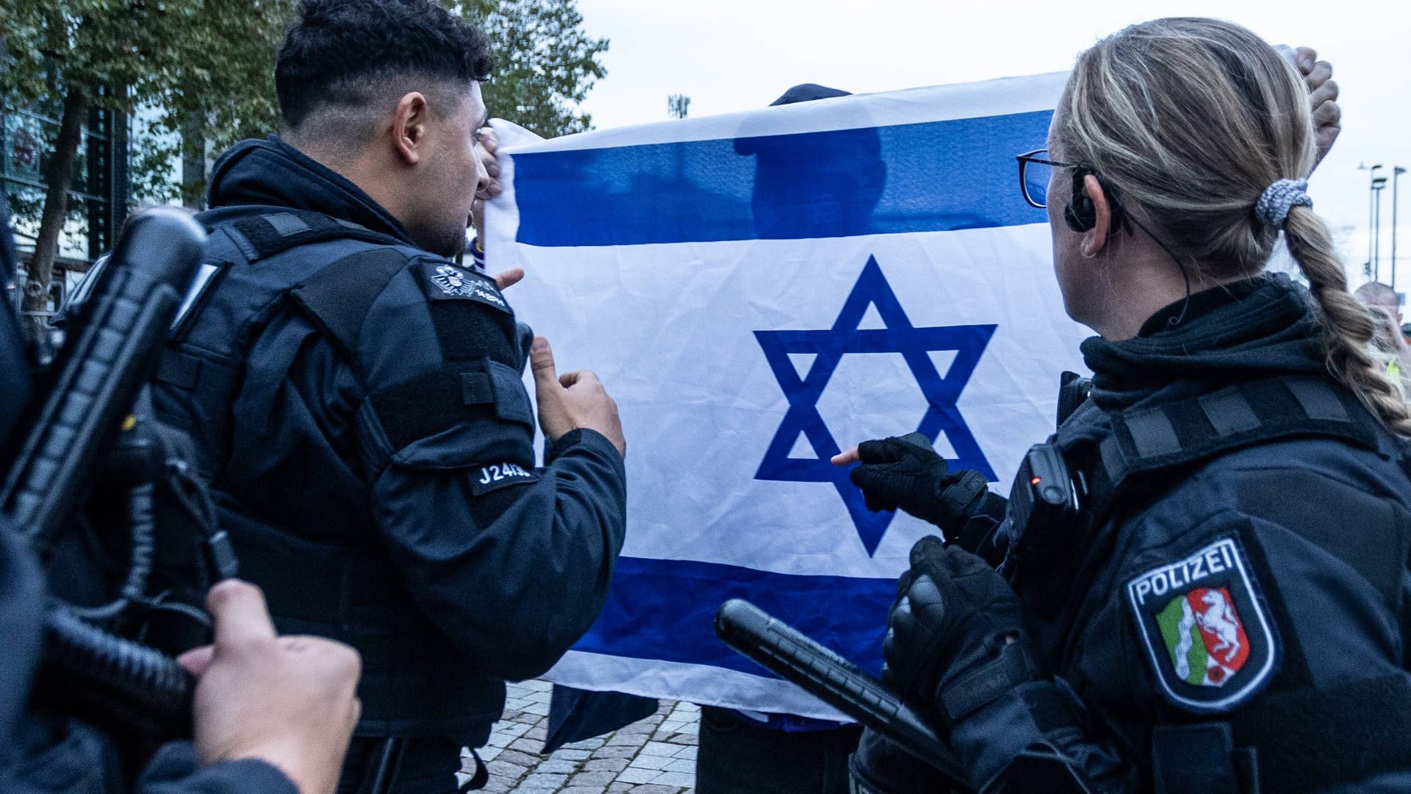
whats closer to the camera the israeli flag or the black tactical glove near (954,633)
black tactical glove

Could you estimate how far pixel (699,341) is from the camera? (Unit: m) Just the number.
2.14

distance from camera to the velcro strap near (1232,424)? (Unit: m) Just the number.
1.37

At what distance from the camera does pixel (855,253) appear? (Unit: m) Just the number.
2.07

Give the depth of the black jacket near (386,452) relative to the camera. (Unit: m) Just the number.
1.50

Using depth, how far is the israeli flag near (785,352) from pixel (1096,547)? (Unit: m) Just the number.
0.74

